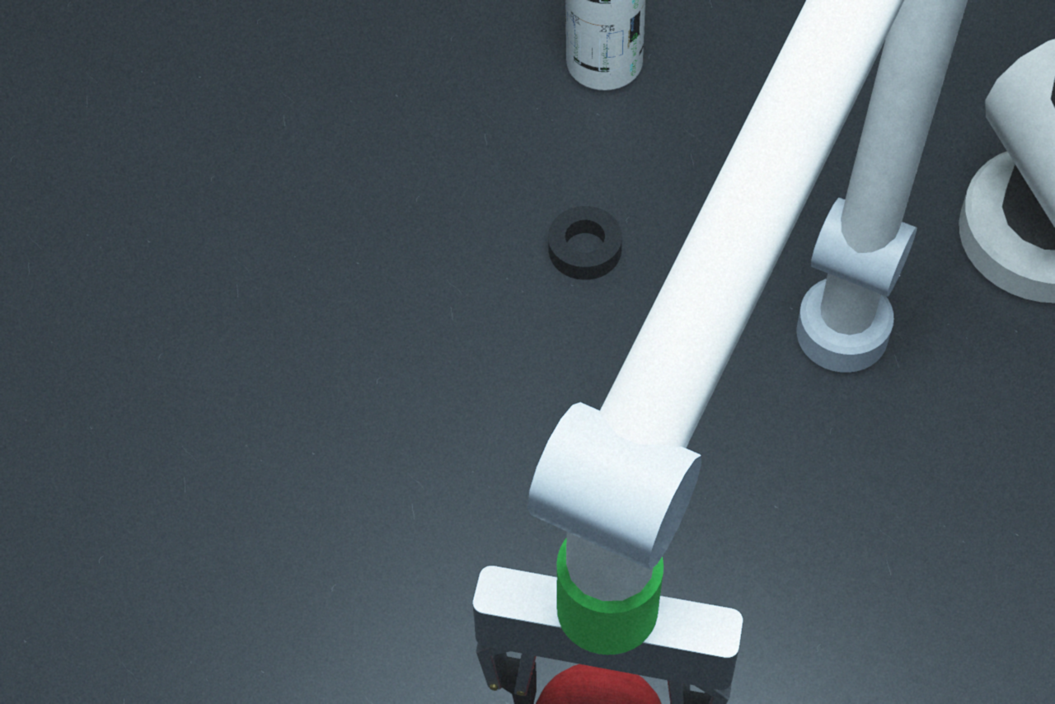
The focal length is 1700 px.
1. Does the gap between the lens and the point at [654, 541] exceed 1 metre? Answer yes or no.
No
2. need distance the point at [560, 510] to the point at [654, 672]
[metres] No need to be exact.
0.17 metres
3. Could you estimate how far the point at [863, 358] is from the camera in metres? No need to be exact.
1.29 metres
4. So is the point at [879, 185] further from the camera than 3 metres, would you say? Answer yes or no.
No
